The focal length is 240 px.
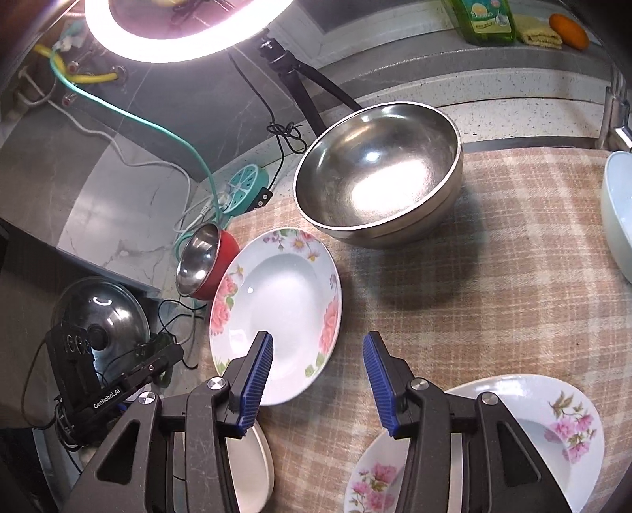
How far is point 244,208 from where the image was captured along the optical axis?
0.414 metres

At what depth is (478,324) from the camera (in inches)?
5.75

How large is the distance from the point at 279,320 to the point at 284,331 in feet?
0.048

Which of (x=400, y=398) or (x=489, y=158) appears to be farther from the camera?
(x=489, y=158)

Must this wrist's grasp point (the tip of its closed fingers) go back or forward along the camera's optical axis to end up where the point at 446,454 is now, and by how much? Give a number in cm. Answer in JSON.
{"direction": "back", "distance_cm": 8.6}

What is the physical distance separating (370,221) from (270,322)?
0.485 ft

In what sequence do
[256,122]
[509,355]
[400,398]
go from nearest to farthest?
[400,398]
[509,355]
[256,122]

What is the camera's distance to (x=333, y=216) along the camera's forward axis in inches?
8.57

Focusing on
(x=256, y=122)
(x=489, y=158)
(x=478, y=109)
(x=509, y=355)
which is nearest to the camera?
(x=509, y=355)

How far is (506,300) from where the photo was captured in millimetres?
138

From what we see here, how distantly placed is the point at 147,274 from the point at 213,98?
1.261 ft

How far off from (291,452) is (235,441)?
88 mm

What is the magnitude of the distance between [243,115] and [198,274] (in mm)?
288

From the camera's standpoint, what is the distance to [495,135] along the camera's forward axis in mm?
204

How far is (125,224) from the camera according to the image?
1.300 ft

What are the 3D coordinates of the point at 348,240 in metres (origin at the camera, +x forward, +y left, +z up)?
(0.172, -0.022, 0.024)

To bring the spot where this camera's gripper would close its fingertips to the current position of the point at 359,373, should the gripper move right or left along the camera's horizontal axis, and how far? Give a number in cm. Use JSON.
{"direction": "right", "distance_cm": 3.4}

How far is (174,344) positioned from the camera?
0.200 m

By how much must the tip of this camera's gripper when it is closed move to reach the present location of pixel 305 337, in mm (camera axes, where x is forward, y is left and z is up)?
(96, 13, -24)

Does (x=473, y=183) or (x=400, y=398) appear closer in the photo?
(x=400, y=398)

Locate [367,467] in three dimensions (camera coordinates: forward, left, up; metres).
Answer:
(0.131, -0.035, -0.138)

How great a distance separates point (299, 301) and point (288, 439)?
5.69 inches

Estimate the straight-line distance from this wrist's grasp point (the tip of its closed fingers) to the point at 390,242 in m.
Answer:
0.085

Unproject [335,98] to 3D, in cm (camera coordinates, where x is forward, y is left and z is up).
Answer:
(29.1, -2.7, 26.0)

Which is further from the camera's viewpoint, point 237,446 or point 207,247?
point 207,247

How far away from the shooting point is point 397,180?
0.660 feet

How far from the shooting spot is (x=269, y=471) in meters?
0.168
